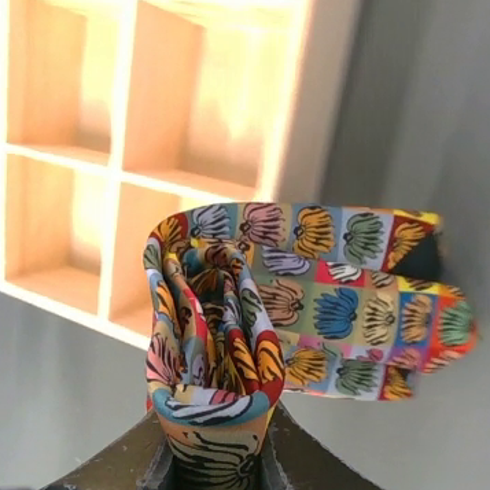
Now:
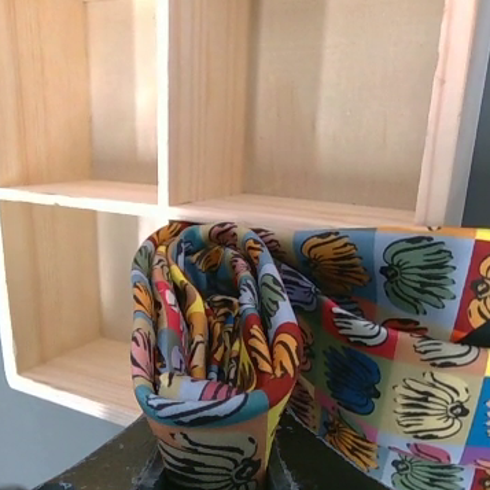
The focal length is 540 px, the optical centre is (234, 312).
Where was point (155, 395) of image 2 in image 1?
on the gripper
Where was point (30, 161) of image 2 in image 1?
[30, 126]
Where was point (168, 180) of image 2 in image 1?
[122, 153]
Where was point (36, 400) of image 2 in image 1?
[12, 309]
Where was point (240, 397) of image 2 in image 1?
moved
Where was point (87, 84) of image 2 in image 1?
[78, 74]
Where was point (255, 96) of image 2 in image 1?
[192, 104]
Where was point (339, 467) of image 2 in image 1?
on the gripper
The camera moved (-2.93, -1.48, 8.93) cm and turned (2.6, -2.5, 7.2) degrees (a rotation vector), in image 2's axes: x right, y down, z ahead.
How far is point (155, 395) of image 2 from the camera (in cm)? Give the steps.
In image 1: it moves with the camera, so can't triangulate
Estimated depth ≈ 8.8 cm
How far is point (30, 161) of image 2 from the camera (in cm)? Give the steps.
In image 1: (30, 126)
Lens distortion: small
Without the rotation = (30, 126) rotated by (-2.6, 2.5, -7.2) degrees = (40, 180)
Shift in y = 180 - 161 = 19 px
Pixels from centre = 180 - 312 = -132 px
Depth = (focal length · move down - pixels from centre · move ahead) / shift = (540 · (-1.48) - (-132) · 8.93) / 19 = (-799.2 - (-1178.76)) / 19 = 379.56 / 19 = 20.0 cm
